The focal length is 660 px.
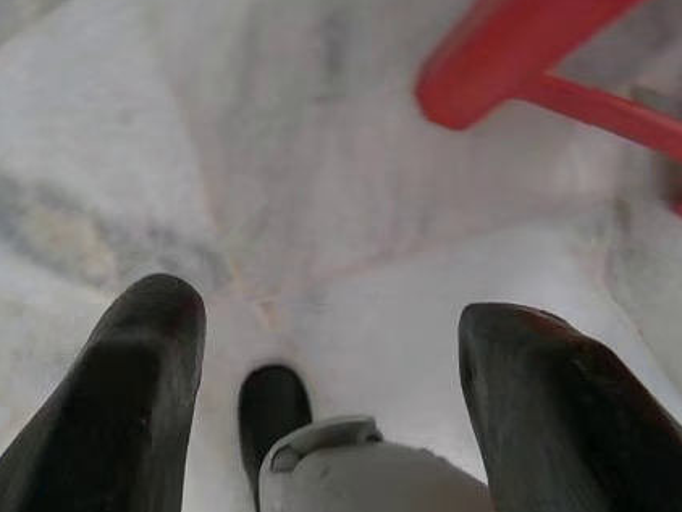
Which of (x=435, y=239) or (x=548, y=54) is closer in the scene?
(x=548, y=54)

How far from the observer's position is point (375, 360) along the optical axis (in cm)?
63.9

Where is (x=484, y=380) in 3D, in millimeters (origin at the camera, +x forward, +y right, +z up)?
(92, 20, -17)

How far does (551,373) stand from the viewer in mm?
74

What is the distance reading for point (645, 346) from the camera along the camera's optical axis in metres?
0.680

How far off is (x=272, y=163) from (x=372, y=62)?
0.143 meters

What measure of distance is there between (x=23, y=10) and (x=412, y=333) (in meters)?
0.493

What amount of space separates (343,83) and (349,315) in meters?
0.229

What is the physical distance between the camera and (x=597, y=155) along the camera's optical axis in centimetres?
69.0

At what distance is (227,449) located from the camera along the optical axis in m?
0.612

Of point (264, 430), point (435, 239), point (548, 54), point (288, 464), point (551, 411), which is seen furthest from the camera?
point (435, 239)

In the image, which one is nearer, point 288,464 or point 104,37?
point 288,464

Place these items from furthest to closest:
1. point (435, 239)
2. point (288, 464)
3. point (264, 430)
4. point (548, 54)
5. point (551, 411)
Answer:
point (435, 239) > point (264, 430) > point (548, 54) > point (288, 464) > point (551, 411)

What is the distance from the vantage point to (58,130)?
619mm

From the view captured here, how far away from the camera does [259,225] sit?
635mm

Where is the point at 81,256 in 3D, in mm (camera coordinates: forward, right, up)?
(611, -247, 0)

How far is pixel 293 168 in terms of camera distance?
644 millimetres

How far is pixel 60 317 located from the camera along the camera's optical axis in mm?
603

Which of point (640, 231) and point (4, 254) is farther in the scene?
point (640, 231)

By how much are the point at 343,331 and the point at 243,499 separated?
0.185 m

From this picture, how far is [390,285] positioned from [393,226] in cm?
5.7

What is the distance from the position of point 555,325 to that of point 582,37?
434mm

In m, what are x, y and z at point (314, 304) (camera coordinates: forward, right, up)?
(0.636, -0.026, -0.047)
